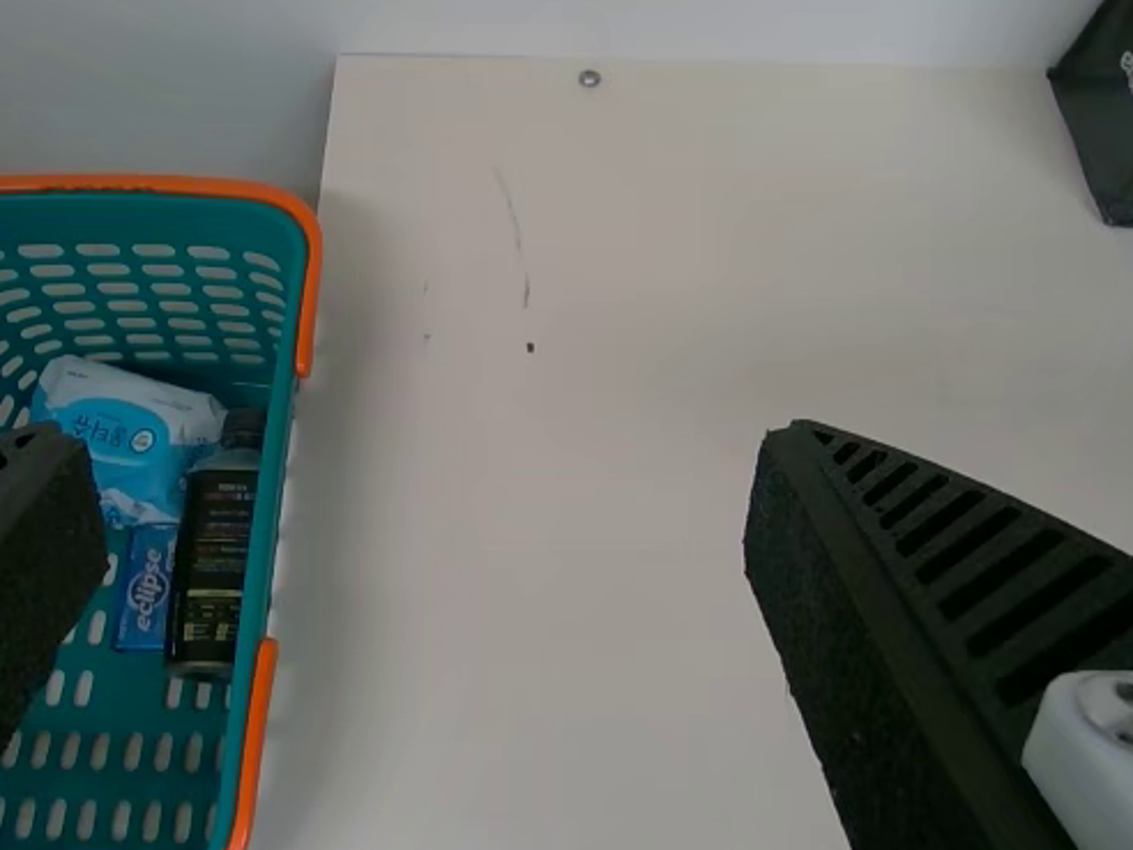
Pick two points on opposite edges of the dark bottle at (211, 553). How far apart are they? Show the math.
Actual size: about 17.0 cm
Opposite edges: (195, 675), (231, 412)
Size in pixels = sqrt((231 - 195)^2 + (675 - 412)^2) = 265 px
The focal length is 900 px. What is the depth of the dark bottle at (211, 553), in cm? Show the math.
Depth = focal length * actual size / size in pixels = 900 * 17.0 / 265 = 57.7 cm
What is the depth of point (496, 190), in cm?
55.6
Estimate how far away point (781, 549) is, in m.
0.106
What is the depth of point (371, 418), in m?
0.486
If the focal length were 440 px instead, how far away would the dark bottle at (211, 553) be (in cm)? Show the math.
Depth = focal length * actual size / size in pixels = 440 * 17.0 / 265 = 28.2 cm
